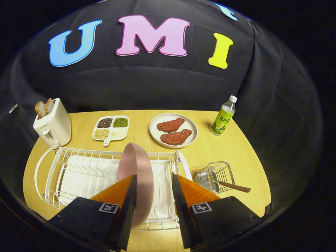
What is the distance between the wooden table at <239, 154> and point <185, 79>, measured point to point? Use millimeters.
It comes to 503 mm.
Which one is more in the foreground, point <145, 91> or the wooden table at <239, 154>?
The wooden table at <239, 154>, I think.
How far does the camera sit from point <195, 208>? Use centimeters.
Roughly 5.9 cm from the viewpoint.
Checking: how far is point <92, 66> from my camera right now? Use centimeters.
I'd estimate 37.5 cm.
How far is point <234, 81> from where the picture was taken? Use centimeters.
66.2 cm, roughly.
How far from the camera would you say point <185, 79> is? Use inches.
That's 22.7 in.
